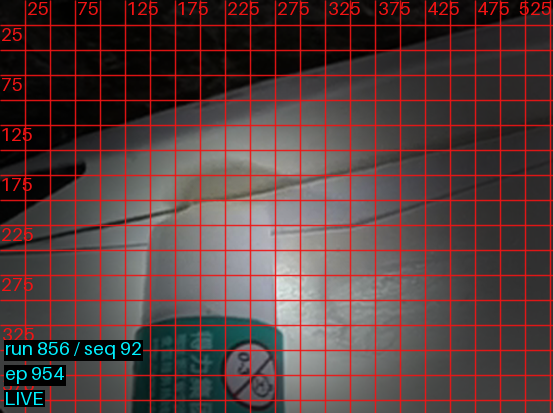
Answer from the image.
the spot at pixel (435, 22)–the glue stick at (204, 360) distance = 0.06m
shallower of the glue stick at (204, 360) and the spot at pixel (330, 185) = The glue stick at (204, 360)
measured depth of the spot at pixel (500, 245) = 0.11m
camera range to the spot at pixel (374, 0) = 0.08m
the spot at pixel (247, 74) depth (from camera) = 0.09m
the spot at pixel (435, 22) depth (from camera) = 0.09m
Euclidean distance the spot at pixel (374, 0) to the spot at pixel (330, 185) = 0.03m
